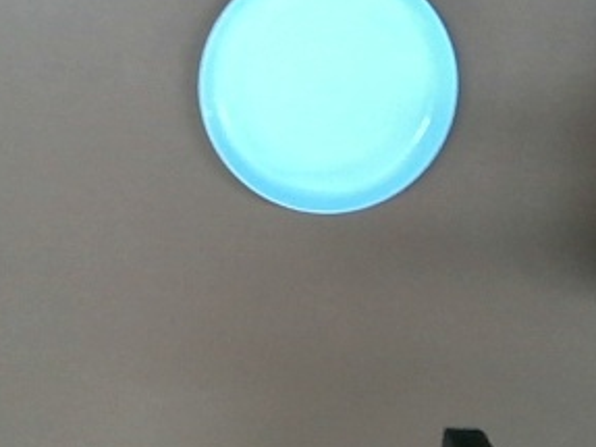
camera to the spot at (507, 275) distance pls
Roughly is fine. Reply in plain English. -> In camera coordinates, the spot at (507, 275) has a depth of 0.64 meters.
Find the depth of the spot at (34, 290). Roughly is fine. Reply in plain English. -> Seen from the camera, the spot at (34, 290) lies at a depth of 0.63 meters.
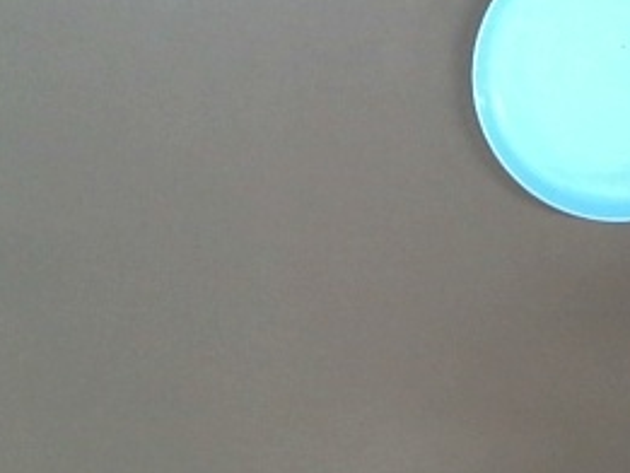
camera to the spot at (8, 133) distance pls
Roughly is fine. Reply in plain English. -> In camera coordinates, the spot at (8, 133) has a depth of 0.67 meters.
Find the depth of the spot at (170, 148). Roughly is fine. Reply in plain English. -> Seen from the camera, the spot at (170, 148) lies at a depth of 0.65 meters.
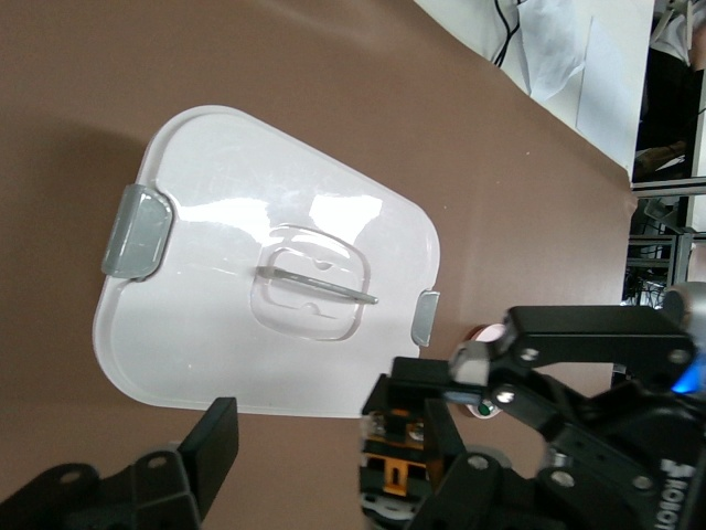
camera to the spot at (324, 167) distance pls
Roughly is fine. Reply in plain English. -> In camera coordinates, the spot at (324, 167) has a depth of 0.39 meters.
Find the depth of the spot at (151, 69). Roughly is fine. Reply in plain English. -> Seen from the camera, the spot at (151, 69) lies at a depth of 0.43 meters.
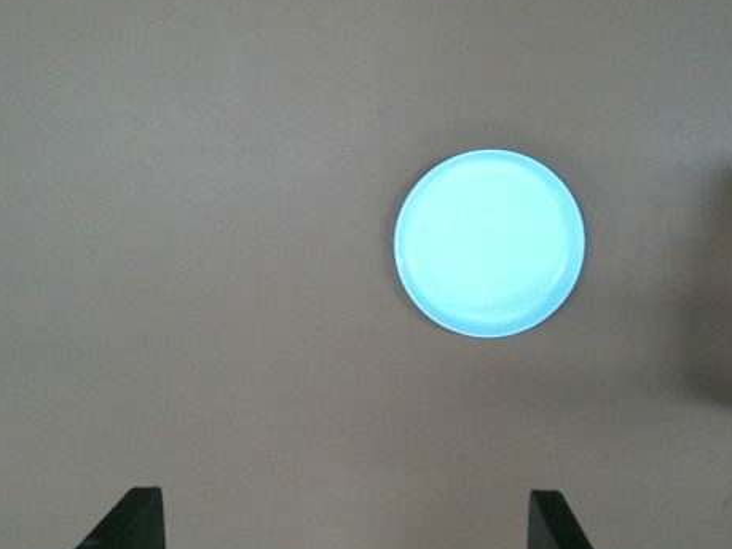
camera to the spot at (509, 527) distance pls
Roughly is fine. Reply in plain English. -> In camera coordinates, the spot at (509, 527) has a depth of 0.65 meters.
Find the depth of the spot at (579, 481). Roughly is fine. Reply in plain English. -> Seen from the camera, the spot at (579, 481) lies at a depth of 0.64 meters.
